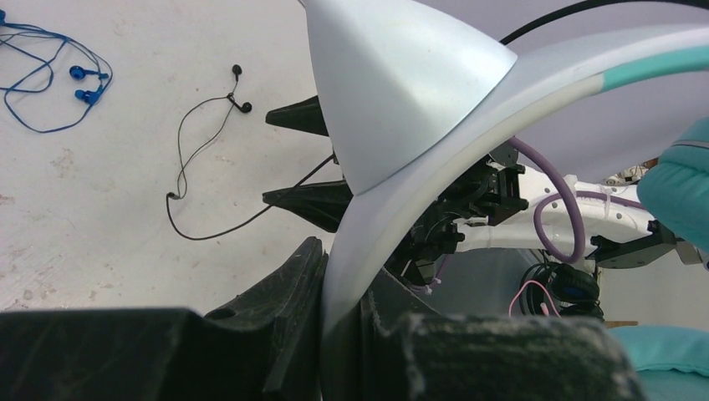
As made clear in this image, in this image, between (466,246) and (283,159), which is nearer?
(466,246)

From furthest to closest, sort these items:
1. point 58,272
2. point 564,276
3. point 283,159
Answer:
point 564,276
point 283,159
point 58,272

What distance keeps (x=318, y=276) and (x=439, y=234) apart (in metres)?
0.462

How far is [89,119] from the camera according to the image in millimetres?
452

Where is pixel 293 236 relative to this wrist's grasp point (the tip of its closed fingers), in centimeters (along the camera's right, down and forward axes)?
(-8.8, 3.2, 41.6)

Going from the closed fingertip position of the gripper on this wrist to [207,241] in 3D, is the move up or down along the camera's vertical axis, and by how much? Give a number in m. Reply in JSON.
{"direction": "down", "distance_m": 0.032}

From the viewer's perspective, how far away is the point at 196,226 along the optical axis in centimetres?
49.0

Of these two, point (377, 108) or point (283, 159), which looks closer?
point (377, 108)

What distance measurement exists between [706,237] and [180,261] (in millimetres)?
493

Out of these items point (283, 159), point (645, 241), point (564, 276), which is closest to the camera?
point (645, 241)

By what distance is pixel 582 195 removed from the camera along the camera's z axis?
0.429 metres

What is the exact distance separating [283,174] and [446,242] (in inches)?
10.97

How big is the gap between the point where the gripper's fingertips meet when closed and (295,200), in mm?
190

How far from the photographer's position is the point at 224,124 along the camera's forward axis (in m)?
0.556

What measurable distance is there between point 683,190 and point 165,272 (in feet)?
1.609

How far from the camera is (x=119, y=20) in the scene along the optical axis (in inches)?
20.04

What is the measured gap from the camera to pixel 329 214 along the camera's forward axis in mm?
349

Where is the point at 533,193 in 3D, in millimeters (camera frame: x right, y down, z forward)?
(209, -13, 418)

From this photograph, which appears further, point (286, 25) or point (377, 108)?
point (286, 25)

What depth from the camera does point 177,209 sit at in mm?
482

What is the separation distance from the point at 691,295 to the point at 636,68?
1.379m

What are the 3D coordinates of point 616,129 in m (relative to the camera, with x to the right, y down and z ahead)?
(0.463, -0.132, 0.627)

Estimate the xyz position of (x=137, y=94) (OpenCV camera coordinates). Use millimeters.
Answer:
(-297, -152, 495)

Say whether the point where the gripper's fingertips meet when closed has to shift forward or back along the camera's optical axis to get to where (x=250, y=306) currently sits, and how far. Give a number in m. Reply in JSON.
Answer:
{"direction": "back", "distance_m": 0.070}

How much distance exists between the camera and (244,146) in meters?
0.564

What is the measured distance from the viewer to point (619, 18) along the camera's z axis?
1.761 ft
